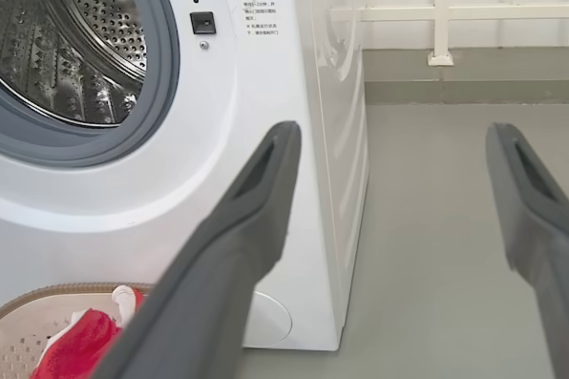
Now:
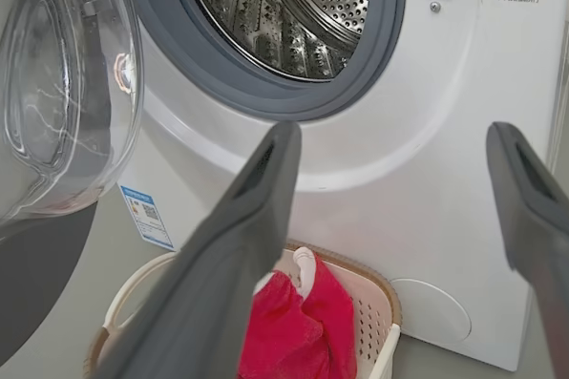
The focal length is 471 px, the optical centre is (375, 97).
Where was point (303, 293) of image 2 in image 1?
[122, 325]
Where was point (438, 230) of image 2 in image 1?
hidden
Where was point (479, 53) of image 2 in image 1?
[243, 79]
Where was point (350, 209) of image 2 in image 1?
[162, 237]
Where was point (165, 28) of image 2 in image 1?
out of view
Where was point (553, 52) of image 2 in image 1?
[298, 71]
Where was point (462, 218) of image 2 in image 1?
hidden
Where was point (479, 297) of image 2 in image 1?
[291, 290]
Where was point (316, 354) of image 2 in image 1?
out of view
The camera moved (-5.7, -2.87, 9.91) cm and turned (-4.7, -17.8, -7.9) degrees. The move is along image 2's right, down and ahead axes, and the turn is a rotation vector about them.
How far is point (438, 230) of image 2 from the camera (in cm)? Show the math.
Match in image 1: hidden, so can't triangulate
Estimated depth: about 46.3 cm
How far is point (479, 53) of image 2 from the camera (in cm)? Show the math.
Match in image 1: (243, 79)
Lens distortion: small
Without the rotation = (243, 79) rotated by (4.7, 17.8, 7.9) degrees = (398, 34)
Parallax in x = 398 - 479 = -81 px
Pixels from centre = 398 - 375 = 23 px
Depth = (focal length * move right - pixels from centre * move ahead) / parallax = (471 * (-5.7) - 23 * 9.91) / (-81) = (-2684.7 - 227.93) / (-81) = -2912.63 / (-81) = 36.0 cm
